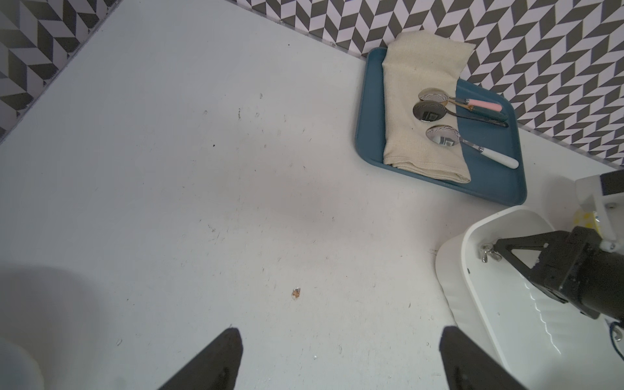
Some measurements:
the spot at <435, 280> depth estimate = 30 cm
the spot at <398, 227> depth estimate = 31 cm
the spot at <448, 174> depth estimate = 34 cm
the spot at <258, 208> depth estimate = 28 cm
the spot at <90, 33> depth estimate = 31 cm
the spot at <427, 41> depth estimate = 36 cm
